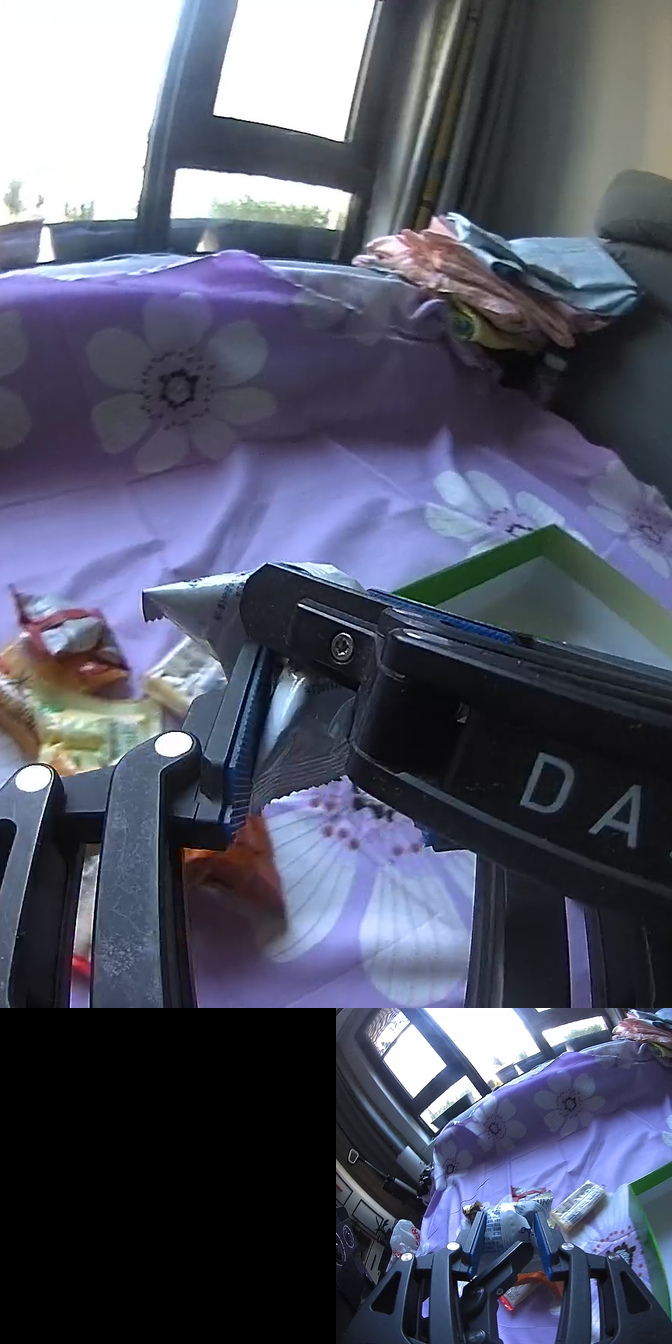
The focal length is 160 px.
The purple floral sheet located at [600, 1152] appears at a camera distance of 0.313 m.
Straight-line distance, the silver-white snack packet located at [511, 1222] to the orange packet located at [536, 1277]: 0.125 m.
The purple floral sheet located at [600, 1152] and the pale bar packet located at [577, 1207] are 0.157 m apart.
The distance from the camera to the pale bar packet located at [577, 1207] is 0.249 m.
In this image, the depth of the silver-white snack packet located at [511, 1222] is roughly 0.110 m.
The depth offset of the surface at [603, 1165] relative to the orange packet located at [536, 1277] is 0.112 m.
